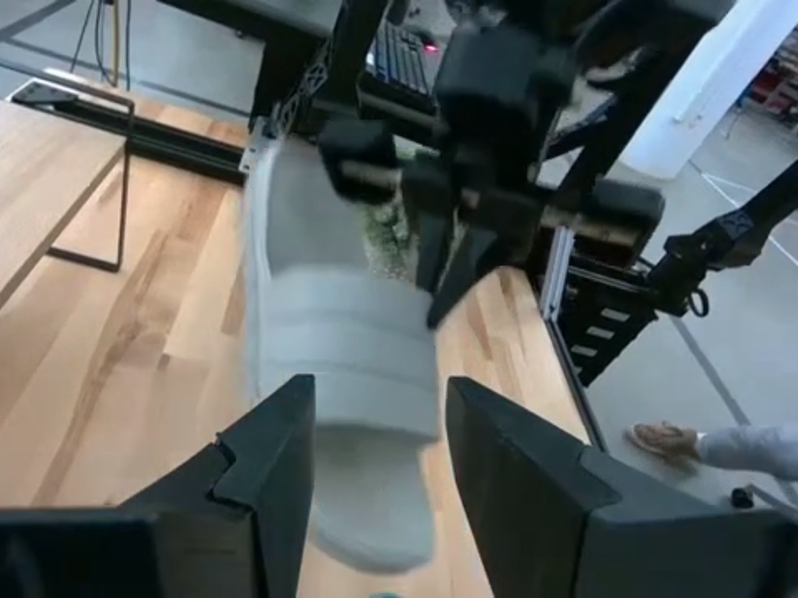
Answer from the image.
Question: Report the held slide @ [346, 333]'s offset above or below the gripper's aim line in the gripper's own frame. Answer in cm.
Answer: 4 down

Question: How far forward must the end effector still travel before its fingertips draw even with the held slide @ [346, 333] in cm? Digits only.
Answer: 14

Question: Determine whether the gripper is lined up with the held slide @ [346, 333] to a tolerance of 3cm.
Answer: No

